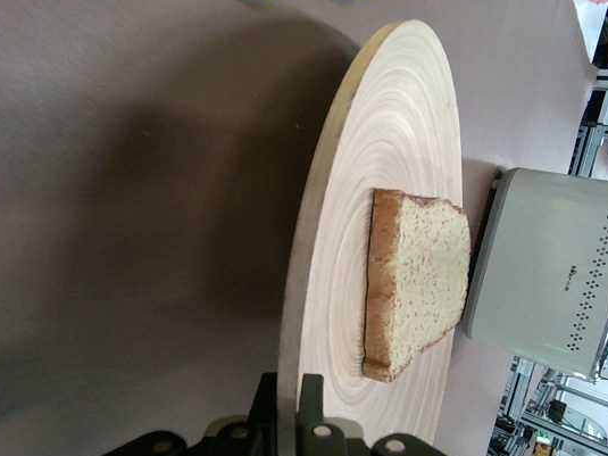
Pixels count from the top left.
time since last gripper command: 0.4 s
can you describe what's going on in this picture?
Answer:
a dark gripper is at the edge of a round, pale wooden board with a slice of bread lying on it. a light-coloured appliance with small dark dots on its side sits nearby, and metal framing shows in the background. the view is turned sideways.
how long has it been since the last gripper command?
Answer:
0.4 s
At what distance from the camera does the plate at pixel <394, 122> appear? Report lengths in cm. A rough figure will do.
Answer:
24
distance from camera to the bread at pixel <423, 280>? Report lengths in cm. A rough figure will do.
Answer:
26
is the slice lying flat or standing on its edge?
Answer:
it's lying flat on the board.
the depth at the surface at <202, 31>? Report lengths in cm. A rough figure will do.
Answer:
18
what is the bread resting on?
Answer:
it's on a round, pale wooden board with visible grain rings.
